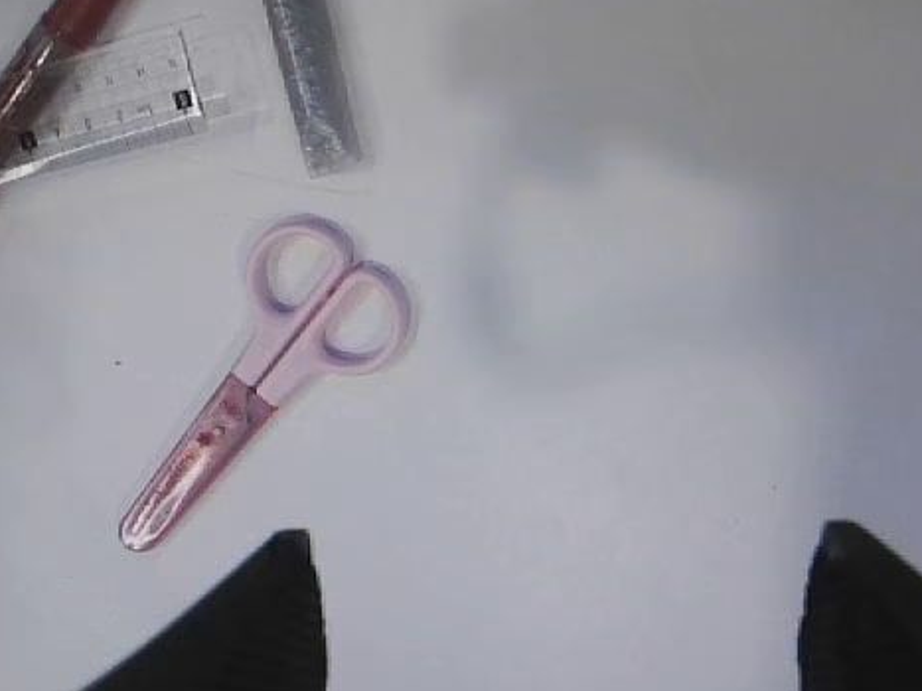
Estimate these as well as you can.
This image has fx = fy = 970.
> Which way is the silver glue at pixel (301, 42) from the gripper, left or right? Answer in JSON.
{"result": "left"}
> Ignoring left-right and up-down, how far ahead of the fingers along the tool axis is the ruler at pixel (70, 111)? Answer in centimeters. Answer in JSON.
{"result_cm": 19.6}
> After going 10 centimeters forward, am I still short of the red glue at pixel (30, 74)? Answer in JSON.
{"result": true}
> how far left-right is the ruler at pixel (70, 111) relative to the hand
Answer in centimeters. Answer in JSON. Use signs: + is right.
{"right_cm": -14.0}
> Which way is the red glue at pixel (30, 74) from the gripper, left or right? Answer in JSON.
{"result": "left"}
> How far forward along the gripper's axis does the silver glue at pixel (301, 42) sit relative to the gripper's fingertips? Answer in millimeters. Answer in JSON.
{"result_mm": 195}
